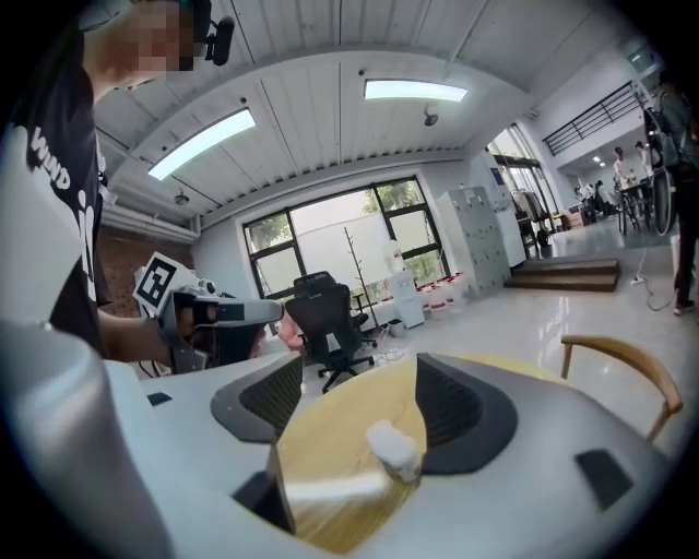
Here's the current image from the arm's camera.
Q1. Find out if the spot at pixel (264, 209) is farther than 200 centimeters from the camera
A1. Yes

